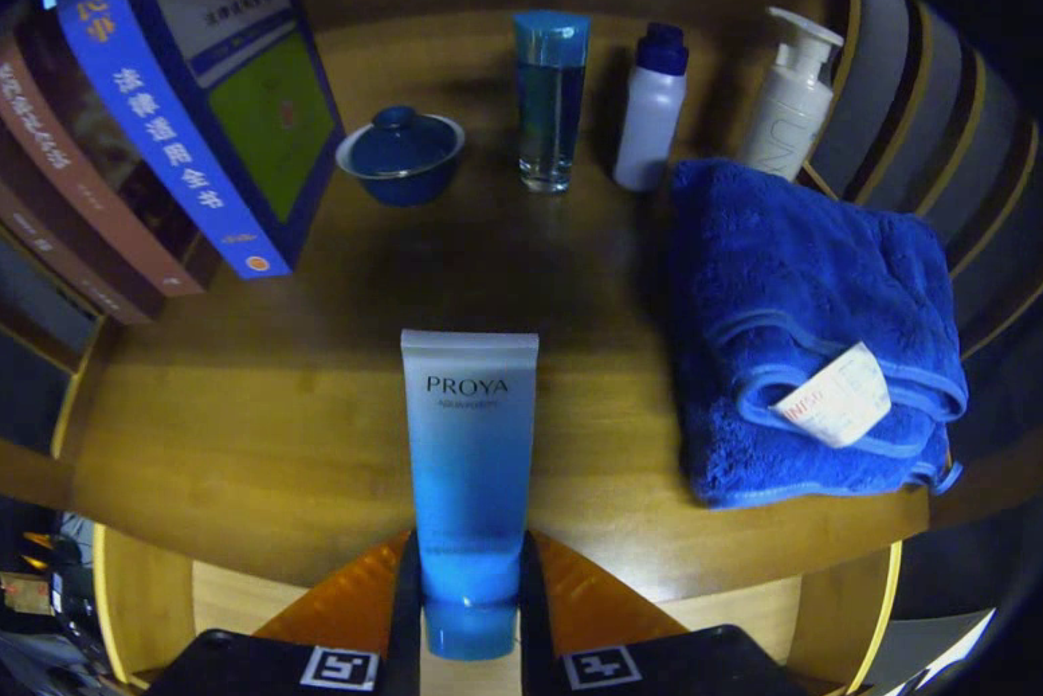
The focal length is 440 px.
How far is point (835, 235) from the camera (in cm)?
14.1
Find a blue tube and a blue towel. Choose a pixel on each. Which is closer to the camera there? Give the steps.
Blue tube: at (467, 370), depth ≈ 10.5 cm
Blue towel: at (807, 272), depth ≈ 13.1 cm
Compare the depths: 10.5 < 13.1
Closer to the camera: blue tube
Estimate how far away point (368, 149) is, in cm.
21.7
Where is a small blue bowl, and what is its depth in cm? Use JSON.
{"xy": [395, 155], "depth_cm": 21.2}
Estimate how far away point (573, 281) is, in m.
0.226
